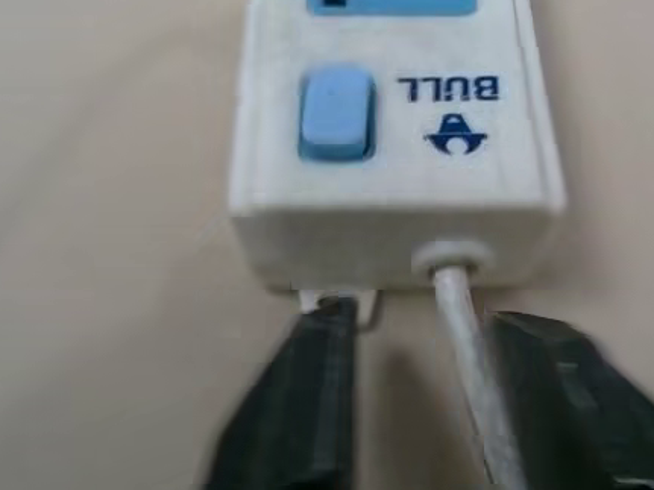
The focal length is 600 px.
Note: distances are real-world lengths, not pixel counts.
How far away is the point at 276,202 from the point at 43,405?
0.07 meters

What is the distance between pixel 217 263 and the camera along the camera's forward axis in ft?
0.45

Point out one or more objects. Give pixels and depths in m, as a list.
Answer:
- power strip [395,84]: 0.110 m

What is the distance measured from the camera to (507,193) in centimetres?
10.2

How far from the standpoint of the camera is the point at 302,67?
11.3cm

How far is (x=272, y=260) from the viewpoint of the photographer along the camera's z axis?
0.370 ft

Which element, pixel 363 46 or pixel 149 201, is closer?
pixel 363 46

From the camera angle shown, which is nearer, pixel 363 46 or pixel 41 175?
pixel 363 46

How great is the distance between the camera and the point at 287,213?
101 millimetres

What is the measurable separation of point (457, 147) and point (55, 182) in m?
0.10

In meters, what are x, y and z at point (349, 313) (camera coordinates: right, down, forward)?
(0.004, 0.011, 0.099)

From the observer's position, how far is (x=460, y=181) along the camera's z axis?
0.10 meters

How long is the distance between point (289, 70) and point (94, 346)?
2.74 inches

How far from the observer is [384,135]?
0.10m

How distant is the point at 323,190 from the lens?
10.1cm

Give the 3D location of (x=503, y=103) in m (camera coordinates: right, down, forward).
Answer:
(0.032, -0.026, 0.108)

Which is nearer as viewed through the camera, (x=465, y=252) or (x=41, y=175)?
(x=465, y=252)

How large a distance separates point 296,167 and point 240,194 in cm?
1.0
